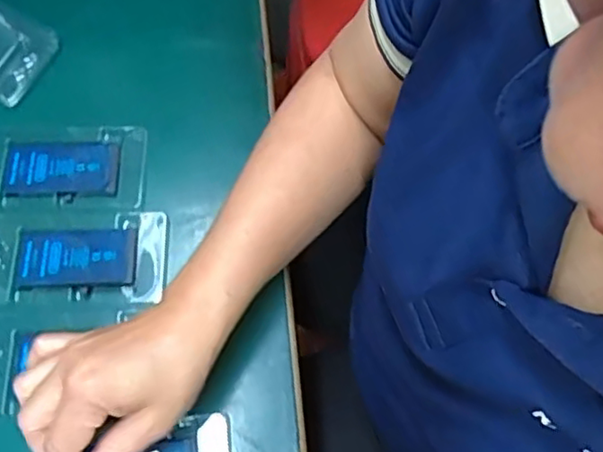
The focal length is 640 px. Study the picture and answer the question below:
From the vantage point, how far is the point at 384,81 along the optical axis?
1.302 ft

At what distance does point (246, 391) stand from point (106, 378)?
0.363 ft

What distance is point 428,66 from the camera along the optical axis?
292 millimetres

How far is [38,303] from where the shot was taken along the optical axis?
0.453m

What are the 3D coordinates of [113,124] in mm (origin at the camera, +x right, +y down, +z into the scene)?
(-152, -82, 516)

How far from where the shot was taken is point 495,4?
25.3cm

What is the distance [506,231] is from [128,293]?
0.282m

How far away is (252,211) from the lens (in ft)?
1.330

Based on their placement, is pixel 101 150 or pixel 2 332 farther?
pixel 101 150

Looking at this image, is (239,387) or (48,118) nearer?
(239,387)

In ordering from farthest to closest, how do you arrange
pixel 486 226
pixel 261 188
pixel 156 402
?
pixel 261 188, pixel 156 402, pixel 486 226

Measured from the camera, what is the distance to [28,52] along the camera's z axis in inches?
20.96

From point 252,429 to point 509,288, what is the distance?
22.7 centimetres

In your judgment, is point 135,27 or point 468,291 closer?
point 468,291

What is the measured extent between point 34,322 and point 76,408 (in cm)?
12.2

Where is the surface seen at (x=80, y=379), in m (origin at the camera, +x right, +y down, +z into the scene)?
(-0.120, 0.084, 0.345)

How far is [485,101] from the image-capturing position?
26.3 centimetres

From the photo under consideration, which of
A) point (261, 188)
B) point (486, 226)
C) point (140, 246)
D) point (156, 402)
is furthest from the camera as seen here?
point (140, 246)

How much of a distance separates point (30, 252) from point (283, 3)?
630mm

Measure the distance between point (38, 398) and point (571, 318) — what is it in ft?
0.963

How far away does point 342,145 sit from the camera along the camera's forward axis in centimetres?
42.3

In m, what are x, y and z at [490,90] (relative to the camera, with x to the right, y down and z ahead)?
(0.077, -0.055, 0.261)

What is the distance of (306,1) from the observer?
0.969m
